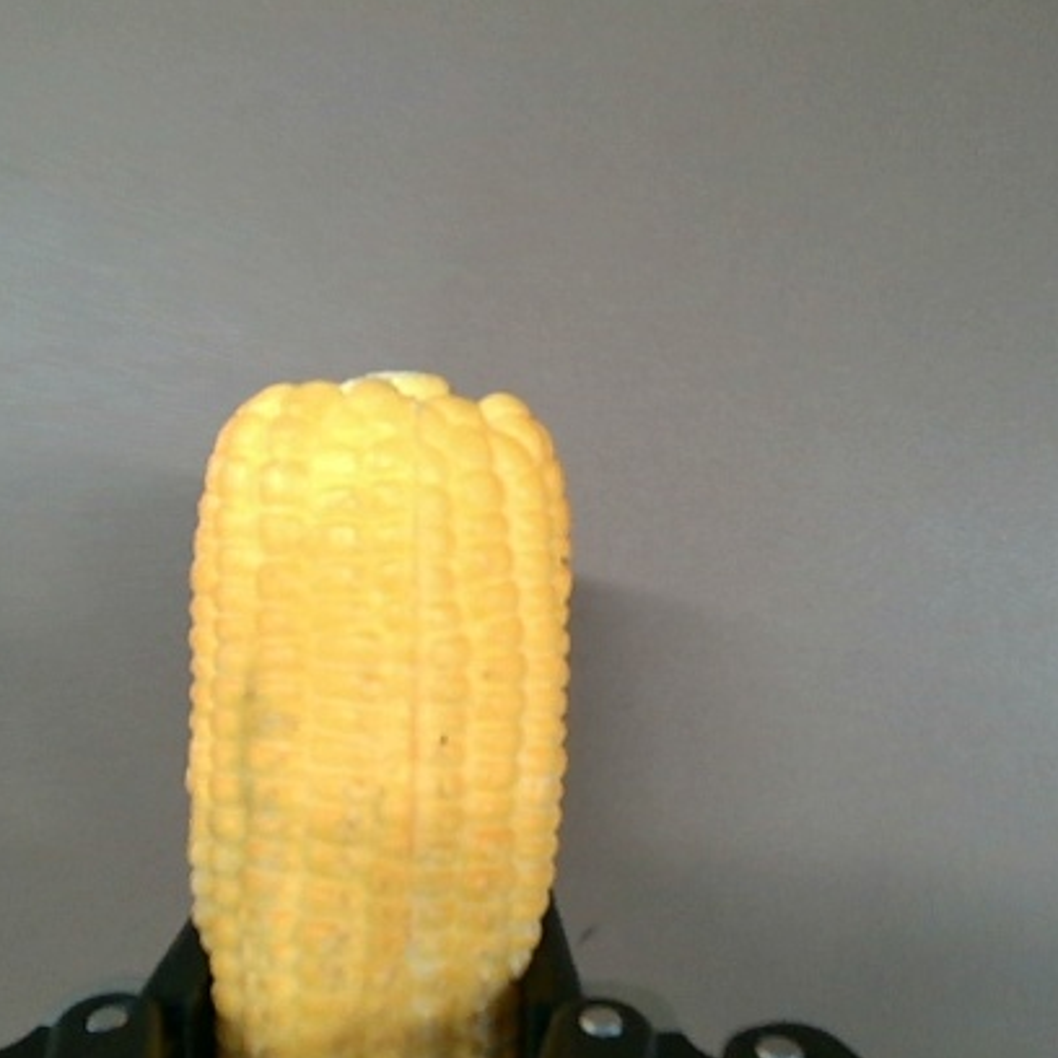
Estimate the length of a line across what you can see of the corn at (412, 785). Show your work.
True size ~ 4.8 cm
Opposite edges: (187, 779), (558, 789)
Size in the image = sqrt((558 - 187)**2 + (789 - 779)**2) = 371 px
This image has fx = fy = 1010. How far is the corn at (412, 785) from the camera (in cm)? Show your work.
Distance from the camera = focal length * true size / size in the image = 1010 * 4.8 / 371 = 13.1 cm
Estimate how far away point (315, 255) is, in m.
0.226
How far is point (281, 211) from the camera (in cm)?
22.7
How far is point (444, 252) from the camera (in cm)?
22.6
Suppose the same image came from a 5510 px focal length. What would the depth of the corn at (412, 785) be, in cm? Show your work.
Distance from the camera = focal length * true size / size in the image = 5510 * 4.8 / 371 = 71.3 cm
